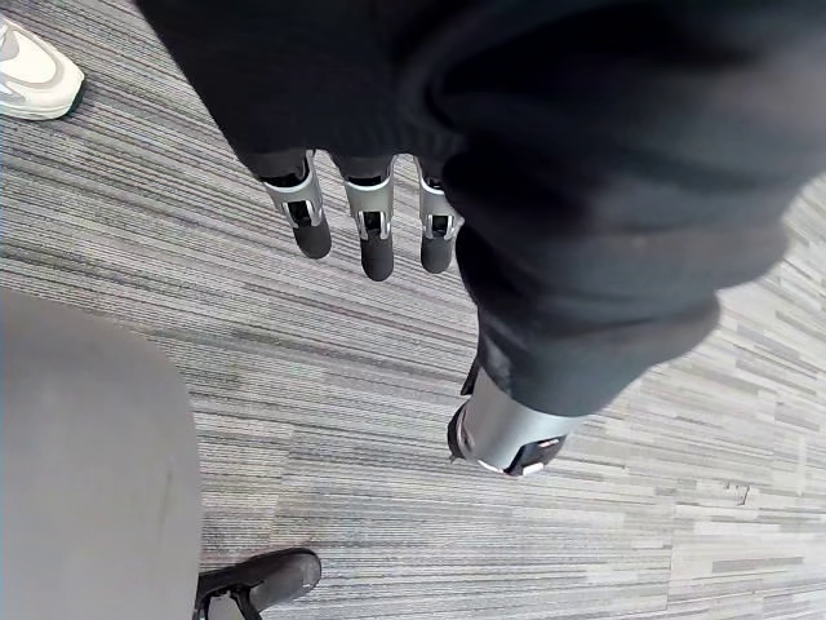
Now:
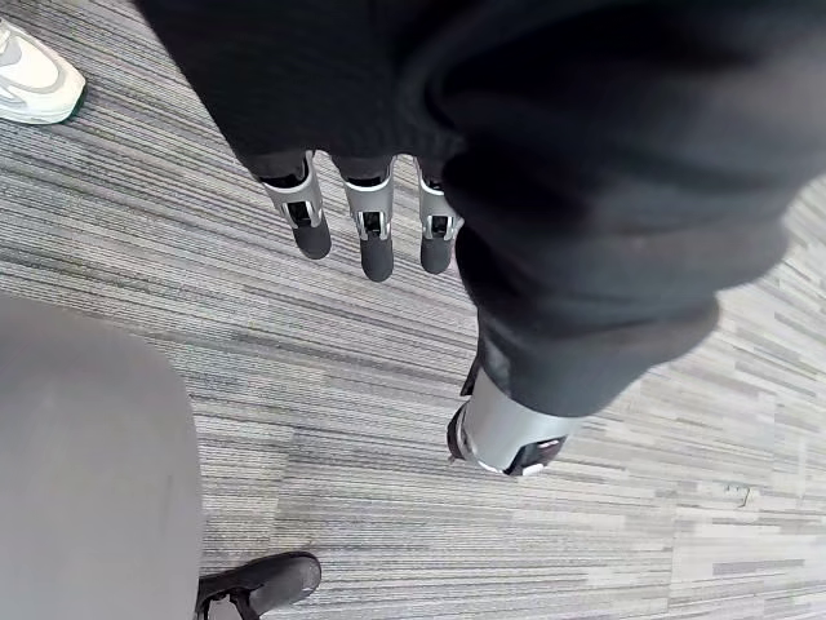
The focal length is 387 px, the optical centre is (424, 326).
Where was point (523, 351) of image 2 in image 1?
on the gripper
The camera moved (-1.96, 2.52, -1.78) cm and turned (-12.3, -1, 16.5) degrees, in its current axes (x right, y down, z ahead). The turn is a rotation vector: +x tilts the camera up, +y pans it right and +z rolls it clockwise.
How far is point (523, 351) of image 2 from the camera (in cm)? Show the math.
Same point in image 1: it moves with the camera, so can't triangulate
Depth ≈ 7.6 cm
